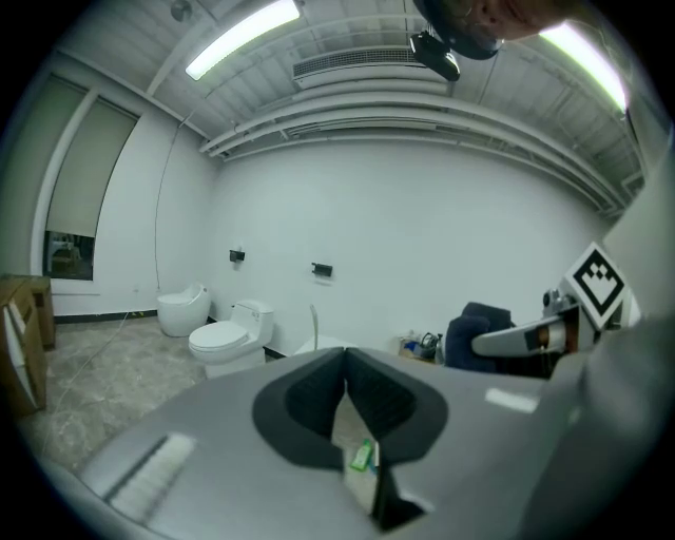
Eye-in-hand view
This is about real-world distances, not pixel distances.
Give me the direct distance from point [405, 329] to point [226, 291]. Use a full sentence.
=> Point [226, 291] lies at a distance from point [405, 329] of about 7.1 ft.
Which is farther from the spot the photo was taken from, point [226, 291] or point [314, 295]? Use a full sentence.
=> Measured from the camera, the farther of point [226, 291] and point [314, 295] is point [226, 291].
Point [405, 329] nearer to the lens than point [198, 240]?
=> yes
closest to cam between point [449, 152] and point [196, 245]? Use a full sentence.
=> Of point [449, 152] and point [196, 245], the shallower in depth is point [449, 152].
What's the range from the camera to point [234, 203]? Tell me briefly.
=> Point [234, 203] lies at roughly 6.3 ft from the camera.
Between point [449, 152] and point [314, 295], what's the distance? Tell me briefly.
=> As the crow flies, point [449, 152] to point [314, 295] is 6.7 ft.
